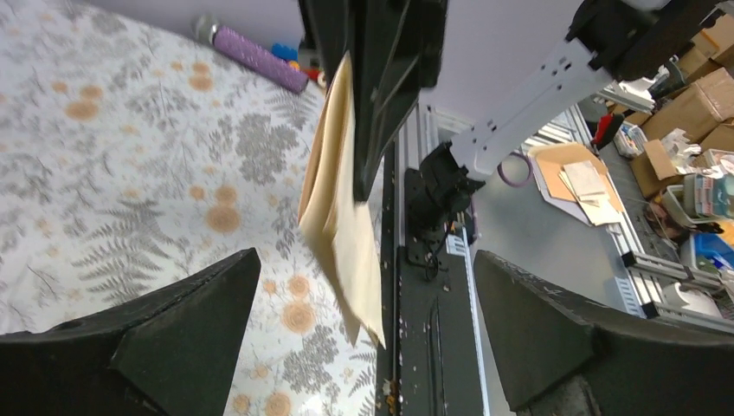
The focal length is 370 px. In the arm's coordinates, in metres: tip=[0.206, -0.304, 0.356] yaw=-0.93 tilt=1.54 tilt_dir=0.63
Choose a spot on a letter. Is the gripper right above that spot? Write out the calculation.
Letter: at (339, 217)
Going straight down, the gripper lands at: (357, 268)
Gap right in the picture ≈ -0.019 m
Gap up in the picture ≈ -0.011 m, ignoring height (the point only appears above the landing spot because of the viewpoint)
Picture right, in the arm's axes = (cos(yaw), sin(yaw)) = (cos(-0.93), sin(-0.93)) = (0.598, -0.802)
Picture up, in the arm's axes = (-sin(yaw), cos(yaw)) = (0.802, 0.598)
Move = gap right * picture right + gap up * picture up = -0.019 * (0.598, -0.802) + (-0.011) * (0.802, 0.598) = (-0.020, 0.009) m
Goal = tip + move = (0.206, -0.304) + (-0.020, 0.009) = (0.186, -0.295) m
Length of the move = sqrt((-0.020)^2 + 0.009^2) = 0.022 m
Lined up (within 0.02 m)? 0.022 >= 0.02, so no
